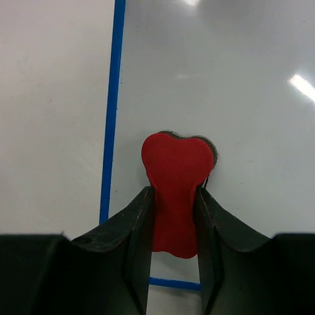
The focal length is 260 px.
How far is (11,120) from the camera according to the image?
0.258m

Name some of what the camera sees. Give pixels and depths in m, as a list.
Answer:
- red eraser (176, 164): 0.132 m

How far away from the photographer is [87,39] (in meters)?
0.304

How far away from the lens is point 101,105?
0.872ft

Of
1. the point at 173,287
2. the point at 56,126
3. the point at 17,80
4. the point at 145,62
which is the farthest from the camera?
the point at 17,80

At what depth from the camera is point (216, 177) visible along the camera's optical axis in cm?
15.9

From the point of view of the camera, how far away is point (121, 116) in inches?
6.25

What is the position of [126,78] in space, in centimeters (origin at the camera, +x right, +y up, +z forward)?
(-1.8, 4.7, 15.3)

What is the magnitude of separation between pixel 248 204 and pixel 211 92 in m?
0.073

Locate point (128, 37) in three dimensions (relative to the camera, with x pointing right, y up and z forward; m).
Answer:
(-0.016, 0.068, 0.147)

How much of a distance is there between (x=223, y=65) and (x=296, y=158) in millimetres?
71

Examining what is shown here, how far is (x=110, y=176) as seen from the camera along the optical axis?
16.8 cm

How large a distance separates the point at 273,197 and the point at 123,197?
96 millimetres

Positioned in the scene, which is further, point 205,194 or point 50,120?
point 50,120

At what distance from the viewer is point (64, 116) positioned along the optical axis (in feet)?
0.854

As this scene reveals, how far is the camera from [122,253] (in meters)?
0.063

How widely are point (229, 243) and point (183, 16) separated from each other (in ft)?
0.406

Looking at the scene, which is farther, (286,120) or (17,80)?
(17,80)
